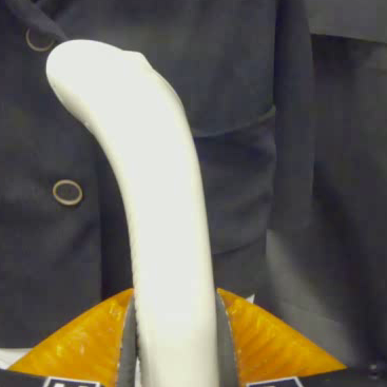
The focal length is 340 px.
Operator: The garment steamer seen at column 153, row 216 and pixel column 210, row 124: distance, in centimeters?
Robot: Around 15.0 centimeters.
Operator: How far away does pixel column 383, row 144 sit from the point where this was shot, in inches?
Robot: It's 18.4 inches away.
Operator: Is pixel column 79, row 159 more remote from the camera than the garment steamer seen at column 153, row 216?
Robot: yes
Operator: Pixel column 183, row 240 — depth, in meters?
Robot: Looks like 0.122 meters.
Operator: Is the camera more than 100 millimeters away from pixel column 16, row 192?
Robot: yes
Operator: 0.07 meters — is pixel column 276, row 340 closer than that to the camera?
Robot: no
